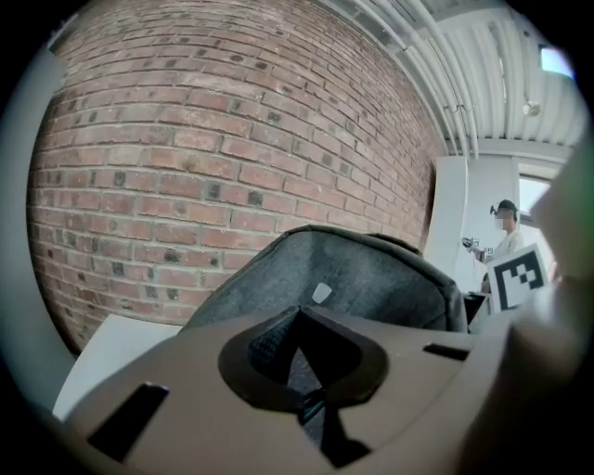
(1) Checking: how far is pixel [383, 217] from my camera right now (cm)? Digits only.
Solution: 62.9
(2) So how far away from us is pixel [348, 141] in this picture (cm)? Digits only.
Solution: 44.1
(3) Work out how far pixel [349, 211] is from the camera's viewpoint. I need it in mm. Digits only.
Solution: 510
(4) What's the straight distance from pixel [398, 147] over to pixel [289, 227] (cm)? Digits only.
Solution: 76.9
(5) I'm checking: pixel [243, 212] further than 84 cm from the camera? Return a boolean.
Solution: false
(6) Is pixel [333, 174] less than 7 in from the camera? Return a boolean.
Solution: false
